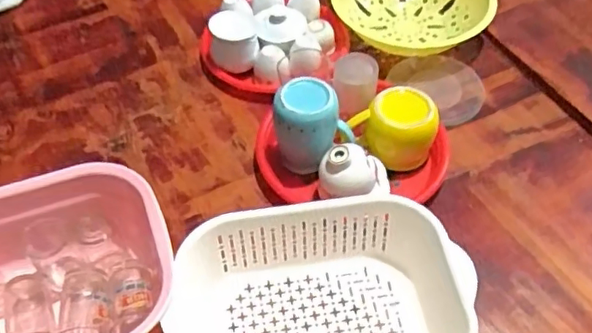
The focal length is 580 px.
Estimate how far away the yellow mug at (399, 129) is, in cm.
76.8
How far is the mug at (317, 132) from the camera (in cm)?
75.3
